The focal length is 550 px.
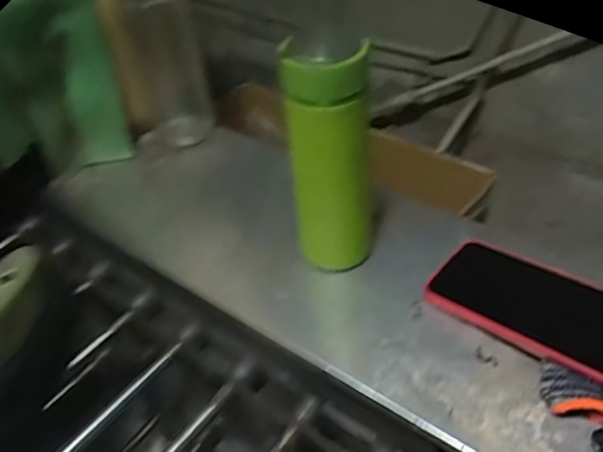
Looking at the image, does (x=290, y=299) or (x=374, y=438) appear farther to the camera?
(x=290, y=299)

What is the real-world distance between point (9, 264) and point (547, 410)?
16.50 inches

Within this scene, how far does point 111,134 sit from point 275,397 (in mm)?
356

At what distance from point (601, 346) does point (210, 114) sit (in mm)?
490

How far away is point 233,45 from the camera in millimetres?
1279

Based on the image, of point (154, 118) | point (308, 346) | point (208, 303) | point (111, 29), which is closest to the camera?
point (308, 346)

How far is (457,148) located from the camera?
5.136 feet

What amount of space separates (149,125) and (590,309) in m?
0.502

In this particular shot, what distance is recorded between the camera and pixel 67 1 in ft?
1.745

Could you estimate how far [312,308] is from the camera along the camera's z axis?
459 mm

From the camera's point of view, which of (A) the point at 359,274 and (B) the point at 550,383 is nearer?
(B) the point at 550,383

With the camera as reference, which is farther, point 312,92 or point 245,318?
point 245,318

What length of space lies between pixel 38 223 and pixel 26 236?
0.020 m

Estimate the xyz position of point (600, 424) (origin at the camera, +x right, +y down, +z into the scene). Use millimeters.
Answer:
(193, 128, 357)

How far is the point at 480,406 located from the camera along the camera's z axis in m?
0.384

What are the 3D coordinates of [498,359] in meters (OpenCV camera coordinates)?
(0.144, 0.097, 0.404)

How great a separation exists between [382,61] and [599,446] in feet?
3.255

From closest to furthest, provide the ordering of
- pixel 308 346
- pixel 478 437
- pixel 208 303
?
1. pixel 478 437
2. pixel 308 346
3. pixel 208 303

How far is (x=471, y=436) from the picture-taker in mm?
371

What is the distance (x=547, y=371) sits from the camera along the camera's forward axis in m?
0.381

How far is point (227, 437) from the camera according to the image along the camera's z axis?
2.220 ft

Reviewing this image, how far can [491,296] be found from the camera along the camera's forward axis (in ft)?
1.908

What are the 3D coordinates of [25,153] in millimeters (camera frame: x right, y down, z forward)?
(-274, -72, 552)
